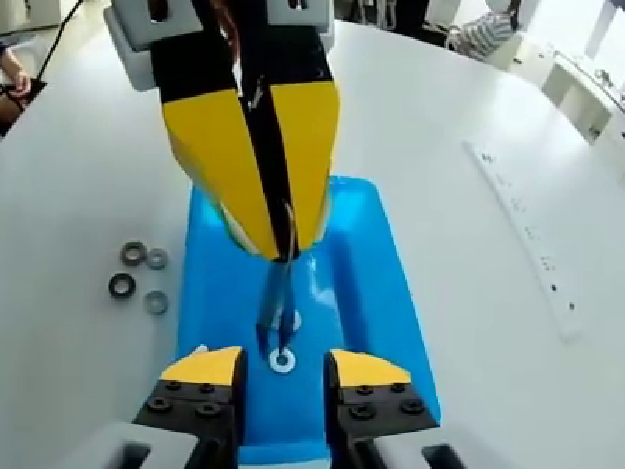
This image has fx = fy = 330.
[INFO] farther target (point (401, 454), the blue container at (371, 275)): the blue container at (371, 275)
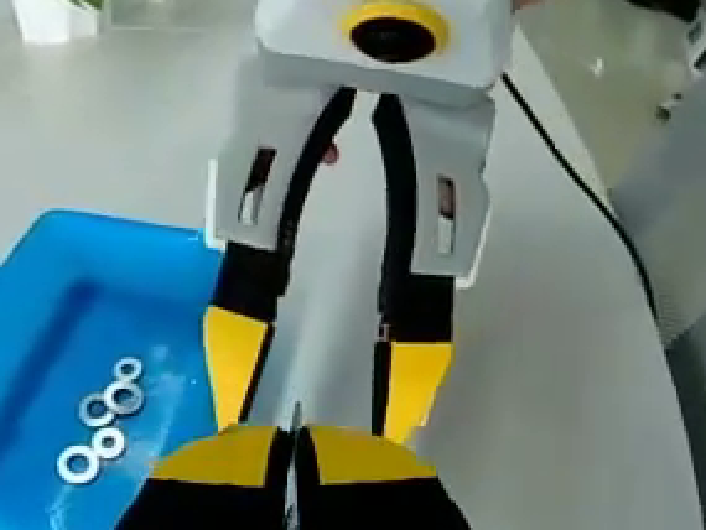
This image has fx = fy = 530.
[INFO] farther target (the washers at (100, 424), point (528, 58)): point (528, 58)
